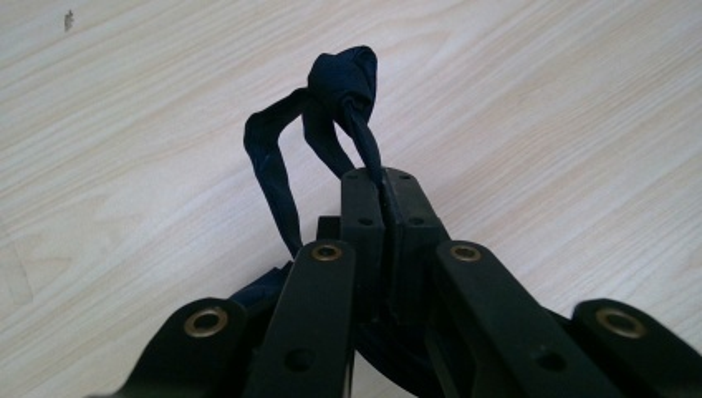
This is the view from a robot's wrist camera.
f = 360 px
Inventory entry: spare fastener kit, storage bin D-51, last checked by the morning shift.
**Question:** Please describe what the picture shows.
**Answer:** A black robotic gripper holds a knotted strip of dark blue fabric above a pale surface with a wood-grain pattern.

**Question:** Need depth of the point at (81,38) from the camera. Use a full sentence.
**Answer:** From the look of it, the point at (81,38) is 21.8cm from the camera.

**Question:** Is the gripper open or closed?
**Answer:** The gripper is closed.

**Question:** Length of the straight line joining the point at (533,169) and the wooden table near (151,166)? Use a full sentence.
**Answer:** Between the point at (533,169) and the wooden table near (151,166), the distance is 20.2cm.

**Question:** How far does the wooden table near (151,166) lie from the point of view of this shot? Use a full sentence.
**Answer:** The photo places the wooden table near (151,166) at a depth of 19.2cm.

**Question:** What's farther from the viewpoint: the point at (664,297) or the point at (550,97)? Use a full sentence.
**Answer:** Between the point at (664,297) and the point at (550,97), the more distant from the lens is the point at (550,97).

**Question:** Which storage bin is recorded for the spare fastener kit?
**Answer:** Bin D-51

